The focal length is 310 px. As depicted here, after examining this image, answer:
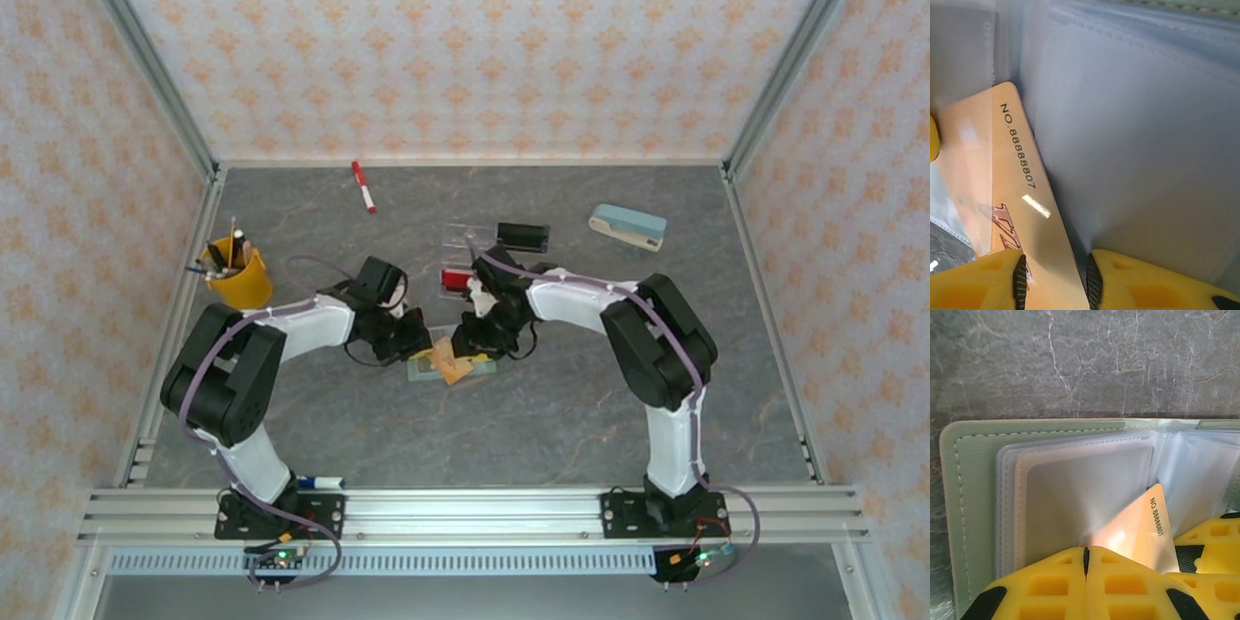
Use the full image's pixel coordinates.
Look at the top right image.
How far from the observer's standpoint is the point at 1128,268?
79mm

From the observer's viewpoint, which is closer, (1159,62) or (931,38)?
(1159,62)

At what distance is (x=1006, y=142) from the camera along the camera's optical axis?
9.2 cm

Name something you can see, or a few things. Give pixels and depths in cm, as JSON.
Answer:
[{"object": "tan-gold card", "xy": [1007, 172], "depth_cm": 9.6}]

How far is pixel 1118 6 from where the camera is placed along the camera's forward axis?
0.07 meters

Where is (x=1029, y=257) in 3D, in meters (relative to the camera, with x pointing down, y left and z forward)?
(0.034, 0.019, 0.104)

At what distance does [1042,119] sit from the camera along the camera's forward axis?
85 millimetres

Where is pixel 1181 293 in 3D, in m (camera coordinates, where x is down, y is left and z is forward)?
(0.030, -0.021, 0.069)

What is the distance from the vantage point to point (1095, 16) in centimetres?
6.8

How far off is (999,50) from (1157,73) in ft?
0.15

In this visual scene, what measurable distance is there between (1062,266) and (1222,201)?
2.04 inches

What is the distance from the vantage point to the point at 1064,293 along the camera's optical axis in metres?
0.10

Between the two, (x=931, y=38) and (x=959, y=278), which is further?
(x=931, y=38)

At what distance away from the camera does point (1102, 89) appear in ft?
0.24

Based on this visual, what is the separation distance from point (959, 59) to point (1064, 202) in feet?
0.18

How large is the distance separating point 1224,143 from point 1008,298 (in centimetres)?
5.6

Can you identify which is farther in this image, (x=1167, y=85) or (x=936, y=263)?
(x=936, y=263)

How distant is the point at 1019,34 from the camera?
0.262 feet
